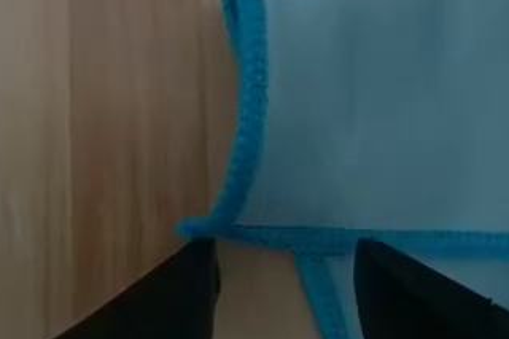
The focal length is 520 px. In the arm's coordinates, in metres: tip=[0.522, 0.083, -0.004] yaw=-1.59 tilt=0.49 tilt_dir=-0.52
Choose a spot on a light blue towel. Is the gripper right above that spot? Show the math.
Light blue towel: pixel (495, 109)
Where the gripper would land: (292, 266)
Error right in the picture ≈ 0.050 m
Error up in the picture ≈ 0.036 m
Picture right, in the arm's axes = (cos(yaw), sin(yaw)) = (cos(-1.59), sin(-1.59)) = (-0.019, -1.000)
Picture up, in the arm's axes = (-sin(yaw), cos(yaw)) = (1.000, -0.019)
Move = error right × picture right + error up × picture up = 0.050 × (-0.019, -1.000) + 0.036 × (1.000, -0.019) = (0.035, -0.051) m
Goal = tip + move = (0.522, 0.083) + (0.035, -0.051) = (0.557, 0.032) m
Length of the move = √(0.035² + (-0.051)²) = 0.062 m
Lined up (within 0.02 m)? 0.062 ≥ 0.02, so no
